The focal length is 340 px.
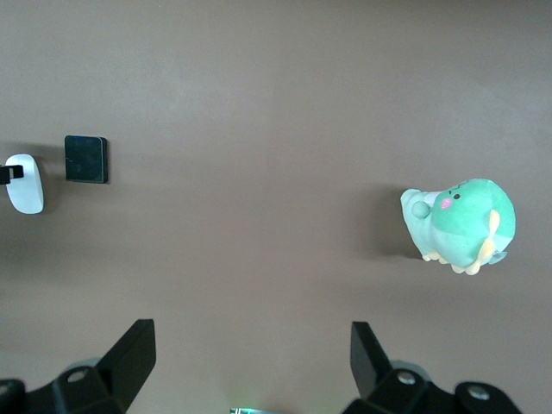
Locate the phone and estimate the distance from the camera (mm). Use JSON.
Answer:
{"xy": [85, 159], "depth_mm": 609}

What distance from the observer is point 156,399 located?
0.705 meters

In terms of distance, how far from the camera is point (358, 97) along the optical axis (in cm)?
58.1

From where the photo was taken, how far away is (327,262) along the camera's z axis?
2.082 feet

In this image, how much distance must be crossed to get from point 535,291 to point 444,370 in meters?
0.229

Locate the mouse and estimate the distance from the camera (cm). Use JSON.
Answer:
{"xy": [24, 183], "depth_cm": 60.8}

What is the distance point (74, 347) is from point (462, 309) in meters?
0.790

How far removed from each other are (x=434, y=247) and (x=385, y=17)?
1.273ft

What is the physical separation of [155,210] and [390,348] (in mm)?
531

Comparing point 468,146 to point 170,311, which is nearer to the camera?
point 468,146

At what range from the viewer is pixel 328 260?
0.634 m

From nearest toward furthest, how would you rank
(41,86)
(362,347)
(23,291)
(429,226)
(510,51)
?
(362,347) → (429,226) → (510,51) → (41,86) → (23,291)

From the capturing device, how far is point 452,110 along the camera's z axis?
576mm

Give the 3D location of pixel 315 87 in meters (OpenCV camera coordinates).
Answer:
(0.065, -0.211, 0.581)

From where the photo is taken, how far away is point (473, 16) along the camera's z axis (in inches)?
21.64

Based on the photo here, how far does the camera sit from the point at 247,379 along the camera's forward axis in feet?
2.248

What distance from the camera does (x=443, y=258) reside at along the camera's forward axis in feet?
1.655

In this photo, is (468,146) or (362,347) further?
(468,146)

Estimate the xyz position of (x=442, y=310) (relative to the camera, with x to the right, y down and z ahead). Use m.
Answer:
(0.318, 0.198, 0.639)
